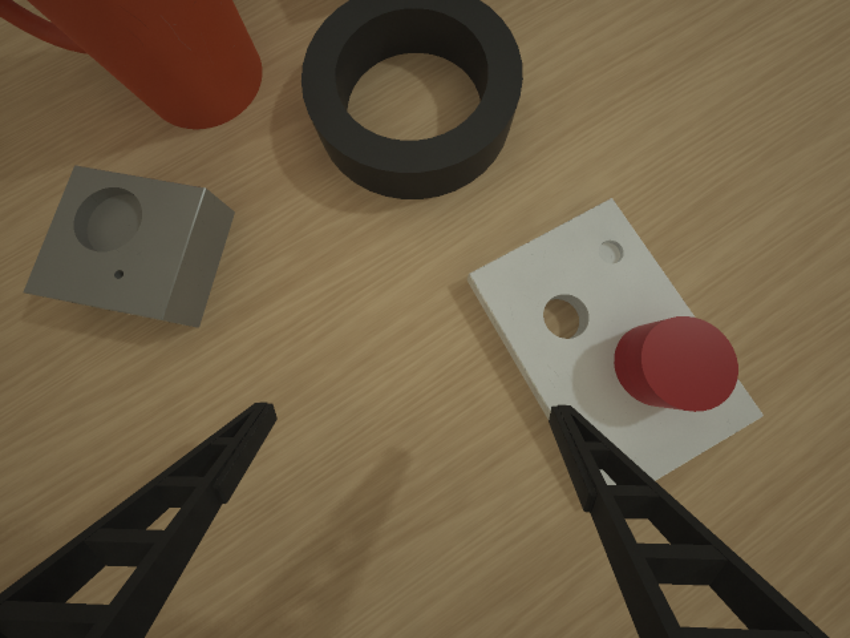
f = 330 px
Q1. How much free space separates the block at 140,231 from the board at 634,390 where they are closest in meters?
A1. roughly 0.129 m

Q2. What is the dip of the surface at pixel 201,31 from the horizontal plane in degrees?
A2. roughly 87 degrees

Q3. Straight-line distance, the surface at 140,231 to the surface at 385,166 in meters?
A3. roughly 0.117 m

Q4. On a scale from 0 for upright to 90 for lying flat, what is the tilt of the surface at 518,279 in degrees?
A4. roughly 90 degrees

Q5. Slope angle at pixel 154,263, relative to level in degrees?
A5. roughly 0 degrees

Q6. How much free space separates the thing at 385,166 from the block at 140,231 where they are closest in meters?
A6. roughly 0.059 m

